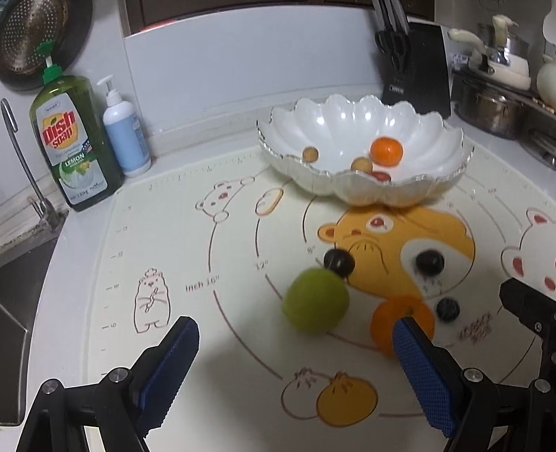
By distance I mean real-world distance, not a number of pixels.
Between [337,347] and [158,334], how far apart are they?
0.490 feet

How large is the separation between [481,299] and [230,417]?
0.764 ft

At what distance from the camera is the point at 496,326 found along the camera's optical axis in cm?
16.8

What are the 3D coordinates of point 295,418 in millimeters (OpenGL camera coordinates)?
(10, -127, -148)

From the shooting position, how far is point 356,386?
159 millimetres

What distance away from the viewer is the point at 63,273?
27.5 centimetres

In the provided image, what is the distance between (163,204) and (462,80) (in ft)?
2.364

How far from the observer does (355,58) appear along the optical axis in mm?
501

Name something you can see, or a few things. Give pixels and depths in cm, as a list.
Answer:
- pump bottle [124, 130]: 37.7 cm
- green fruit [316, 307]: 17.1 cm
- white scalloped bowl [445, 139]: 33.2 cm
- knife block [418, 66]: 42.0 cm
- dish soap bottle [70, 144]: 31.3 cm

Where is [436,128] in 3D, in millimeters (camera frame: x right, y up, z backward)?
(240, 155, -349)

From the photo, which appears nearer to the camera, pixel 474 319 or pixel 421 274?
pixel 474 319

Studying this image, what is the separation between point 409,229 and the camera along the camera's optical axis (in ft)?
0.885

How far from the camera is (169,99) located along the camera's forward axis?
17.37 inches

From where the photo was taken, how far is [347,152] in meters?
0.401

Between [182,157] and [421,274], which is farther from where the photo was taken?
[182,157]

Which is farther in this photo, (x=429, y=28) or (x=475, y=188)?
(x=429, y=28)

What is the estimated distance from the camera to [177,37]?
1.225ft

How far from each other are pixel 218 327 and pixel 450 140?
1.232 feet
